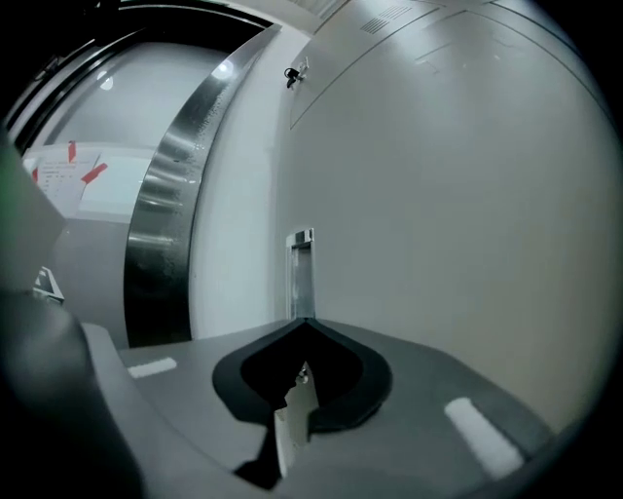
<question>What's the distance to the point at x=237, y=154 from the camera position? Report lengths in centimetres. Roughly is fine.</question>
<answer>25 cm.</answer>
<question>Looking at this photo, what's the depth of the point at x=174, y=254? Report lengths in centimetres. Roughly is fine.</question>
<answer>16 cm.</answer>
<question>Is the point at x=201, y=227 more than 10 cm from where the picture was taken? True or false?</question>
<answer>True.</answer>
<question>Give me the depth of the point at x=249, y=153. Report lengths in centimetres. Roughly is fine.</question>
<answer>26 cm.</answer>
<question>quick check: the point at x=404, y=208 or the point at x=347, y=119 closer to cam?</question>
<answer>The point at x=404, y=208.</answer>
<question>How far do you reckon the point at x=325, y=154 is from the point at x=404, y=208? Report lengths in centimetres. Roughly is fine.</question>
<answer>10 cm.</answer>
